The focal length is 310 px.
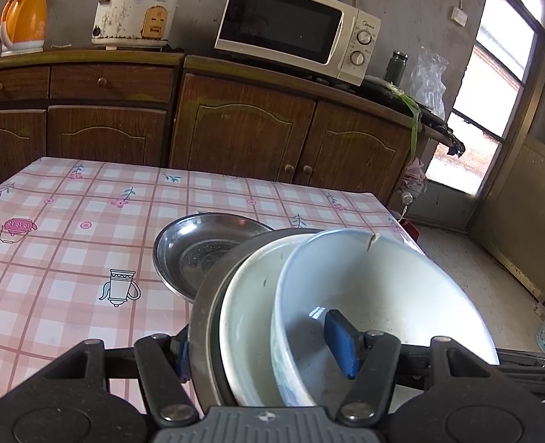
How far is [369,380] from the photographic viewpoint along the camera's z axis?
6.8cm

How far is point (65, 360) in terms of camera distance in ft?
0.22

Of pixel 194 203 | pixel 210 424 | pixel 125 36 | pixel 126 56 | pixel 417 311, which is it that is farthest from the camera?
pixel 125 36

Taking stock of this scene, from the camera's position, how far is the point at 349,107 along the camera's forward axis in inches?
32.79

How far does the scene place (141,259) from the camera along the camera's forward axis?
400 millimetres

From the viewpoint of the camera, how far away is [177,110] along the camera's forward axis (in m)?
0.76

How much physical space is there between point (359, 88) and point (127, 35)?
0.78 meters

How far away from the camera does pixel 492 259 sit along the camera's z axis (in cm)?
190.8

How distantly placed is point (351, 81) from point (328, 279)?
870 millimetres

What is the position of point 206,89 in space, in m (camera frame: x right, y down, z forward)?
(-0.169, -0.347, 0.736)

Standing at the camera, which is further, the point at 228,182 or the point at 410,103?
the point at 410,103

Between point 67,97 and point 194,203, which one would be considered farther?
point 67,97

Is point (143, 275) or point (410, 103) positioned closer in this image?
point (143, 275)

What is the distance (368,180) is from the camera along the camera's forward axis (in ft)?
3.21

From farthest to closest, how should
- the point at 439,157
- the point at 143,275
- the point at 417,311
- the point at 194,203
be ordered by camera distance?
the point at 439,157, the point at 194,203, the point at 143,275, the point at 417,311

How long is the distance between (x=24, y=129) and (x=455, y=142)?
54.14 inches

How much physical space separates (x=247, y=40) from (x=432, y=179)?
5.334 ft

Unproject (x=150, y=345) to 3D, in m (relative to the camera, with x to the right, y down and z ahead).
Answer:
(-0.039, 0.038, 0.086)

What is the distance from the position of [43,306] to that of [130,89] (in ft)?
2.02

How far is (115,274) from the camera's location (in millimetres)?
362

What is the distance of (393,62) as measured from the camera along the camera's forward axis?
998 millimetres

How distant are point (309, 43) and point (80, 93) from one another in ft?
2.13

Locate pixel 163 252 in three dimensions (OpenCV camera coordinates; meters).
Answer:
(-0.146, 0.041, 0.393)
